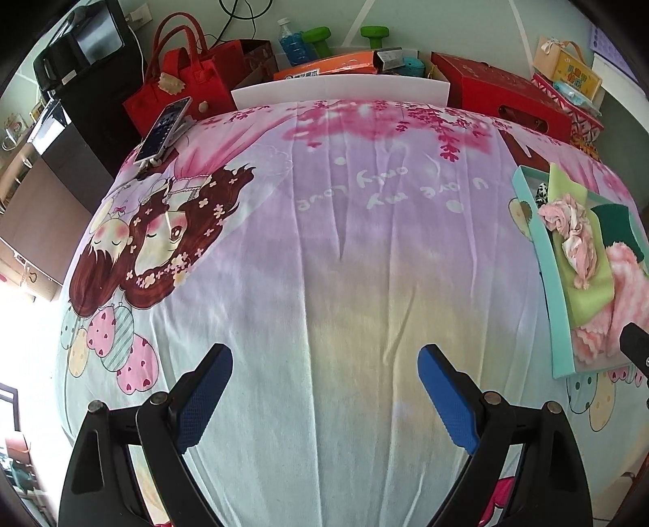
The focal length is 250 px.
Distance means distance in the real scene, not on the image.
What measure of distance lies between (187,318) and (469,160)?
0.356m

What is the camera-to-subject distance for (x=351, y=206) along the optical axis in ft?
0.746

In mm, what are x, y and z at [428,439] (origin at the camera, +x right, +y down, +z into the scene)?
(72, 109, 133)

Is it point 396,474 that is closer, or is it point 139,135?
point 396,474

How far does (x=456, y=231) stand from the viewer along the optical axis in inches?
7.93

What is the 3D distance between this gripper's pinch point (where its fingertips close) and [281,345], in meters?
0.057

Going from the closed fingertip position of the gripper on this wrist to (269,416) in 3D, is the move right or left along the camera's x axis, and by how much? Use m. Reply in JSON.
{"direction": "left", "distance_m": 0.038}

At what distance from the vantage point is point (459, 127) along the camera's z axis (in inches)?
11.02

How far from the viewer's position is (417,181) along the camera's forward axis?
235 mm

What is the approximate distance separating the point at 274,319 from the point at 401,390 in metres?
0.106

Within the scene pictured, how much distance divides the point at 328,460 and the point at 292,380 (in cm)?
6.4

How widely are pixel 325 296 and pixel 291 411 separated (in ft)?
0.290

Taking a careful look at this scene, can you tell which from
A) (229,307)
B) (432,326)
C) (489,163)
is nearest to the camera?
(432,326)

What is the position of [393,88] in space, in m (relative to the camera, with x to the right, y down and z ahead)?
(0.122, -0.331, 0.328)

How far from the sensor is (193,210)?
0.254 m

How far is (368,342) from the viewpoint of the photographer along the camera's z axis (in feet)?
0.559

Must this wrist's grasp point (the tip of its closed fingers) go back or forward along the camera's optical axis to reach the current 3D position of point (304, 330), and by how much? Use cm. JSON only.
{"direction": "forward", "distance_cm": 4.9}

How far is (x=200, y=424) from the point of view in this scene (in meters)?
0.071

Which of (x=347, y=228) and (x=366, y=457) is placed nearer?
(x=366, y=457)

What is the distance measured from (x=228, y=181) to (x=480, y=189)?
290 mm

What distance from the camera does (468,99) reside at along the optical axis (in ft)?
1.096

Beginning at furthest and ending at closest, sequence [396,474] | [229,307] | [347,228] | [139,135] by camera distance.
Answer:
[139,135]
[347,228]
[229,307]
[396,474]

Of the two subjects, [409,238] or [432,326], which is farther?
[409,238]

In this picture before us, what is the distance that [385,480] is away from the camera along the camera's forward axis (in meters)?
0.124

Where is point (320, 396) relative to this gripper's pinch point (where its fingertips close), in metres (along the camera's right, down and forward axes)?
(-0.002, 0.046, 0.027)

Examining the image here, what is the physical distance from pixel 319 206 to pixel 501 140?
0.313 m

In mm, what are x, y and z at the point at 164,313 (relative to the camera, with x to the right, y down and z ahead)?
(-150, 32, 200)
